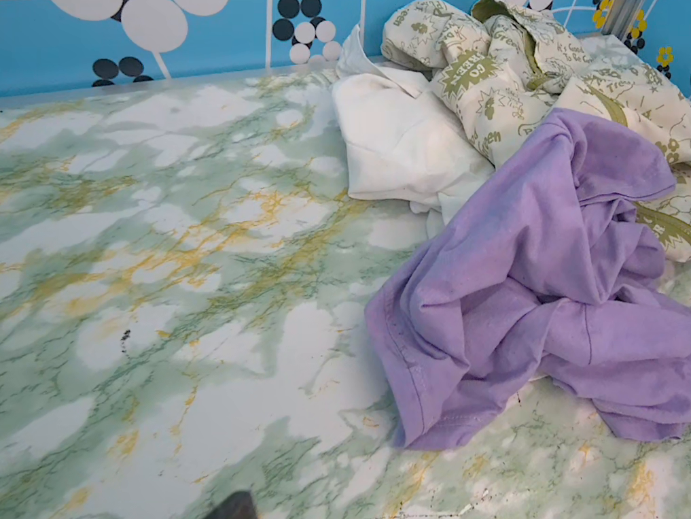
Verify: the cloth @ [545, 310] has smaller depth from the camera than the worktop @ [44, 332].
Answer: Yes.
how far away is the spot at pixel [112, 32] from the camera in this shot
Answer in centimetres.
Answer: 52.4 centimetres.
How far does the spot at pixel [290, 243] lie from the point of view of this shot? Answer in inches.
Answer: 16.7 inches.
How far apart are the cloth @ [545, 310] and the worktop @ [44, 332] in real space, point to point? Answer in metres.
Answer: 0.342 metres.
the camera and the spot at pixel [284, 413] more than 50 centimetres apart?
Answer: No.
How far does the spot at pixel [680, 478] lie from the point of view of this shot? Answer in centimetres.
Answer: 30.6 centimetres.
